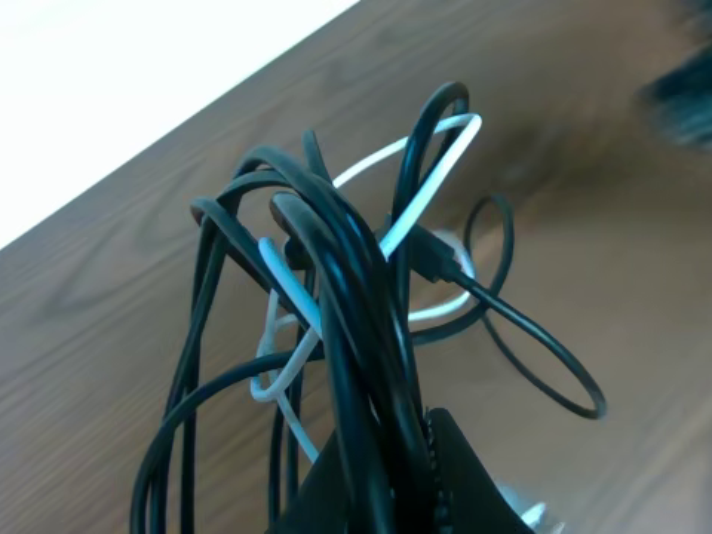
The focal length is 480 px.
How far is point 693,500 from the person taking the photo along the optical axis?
0.858 ft

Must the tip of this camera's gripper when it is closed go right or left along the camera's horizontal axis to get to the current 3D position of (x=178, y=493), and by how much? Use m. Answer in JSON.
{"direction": "left", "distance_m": 0.122}

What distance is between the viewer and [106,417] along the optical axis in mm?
362

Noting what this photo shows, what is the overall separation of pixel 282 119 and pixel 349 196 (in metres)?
0.13

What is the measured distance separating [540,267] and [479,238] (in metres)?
0.05

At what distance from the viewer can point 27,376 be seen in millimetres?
393

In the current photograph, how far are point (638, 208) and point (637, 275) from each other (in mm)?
63

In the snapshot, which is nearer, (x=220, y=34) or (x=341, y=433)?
(x=341, y=433)

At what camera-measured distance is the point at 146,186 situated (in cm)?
47.8

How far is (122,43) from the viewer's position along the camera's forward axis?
43.9 centimetres

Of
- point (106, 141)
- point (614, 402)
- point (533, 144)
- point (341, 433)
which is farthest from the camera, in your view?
point (106, 141)

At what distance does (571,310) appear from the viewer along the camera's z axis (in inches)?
13.15

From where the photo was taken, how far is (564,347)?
0.32 meters

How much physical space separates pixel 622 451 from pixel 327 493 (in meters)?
0.29

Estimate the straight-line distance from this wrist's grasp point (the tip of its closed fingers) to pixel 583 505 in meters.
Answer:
0.24

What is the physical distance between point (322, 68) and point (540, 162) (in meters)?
0.26

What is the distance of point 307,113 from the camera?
491 millimetres

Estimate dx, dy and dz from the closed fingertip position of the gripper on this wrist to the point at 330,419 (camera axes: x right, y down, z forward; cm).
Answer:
(-2.5, 6.9, 23.3)

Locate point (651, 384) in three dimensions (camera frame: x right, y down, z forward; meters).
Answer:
(0.194, 0.078, 0.298)

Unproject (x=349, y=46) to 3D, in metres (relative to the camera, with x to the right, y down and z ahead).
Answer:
(-0.006, -0.245, 0.537)

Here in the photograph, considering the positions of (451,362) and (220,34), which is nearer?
(451,362)

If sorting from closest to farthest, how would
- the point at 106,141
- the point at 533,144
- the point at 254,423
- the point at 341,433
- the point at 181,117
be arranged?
1. the point at 341,433
2. the point at 254,423
3. the point at 533,144
4. the point at 106,141
5. the point at 181,117

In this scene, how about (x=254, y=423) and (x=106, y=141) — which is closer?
(x=254, y=423)

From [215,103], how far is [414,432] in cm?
51.9

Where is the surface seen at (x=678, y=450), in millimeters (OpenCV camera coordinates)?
(198, 113, 276)

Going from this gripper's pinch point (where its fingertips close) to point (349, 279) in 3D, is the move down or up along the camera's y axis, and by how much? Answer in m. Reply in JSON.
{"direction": "up", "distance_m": 0.032}

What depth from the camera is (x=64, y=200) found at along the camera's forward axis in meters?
0.48
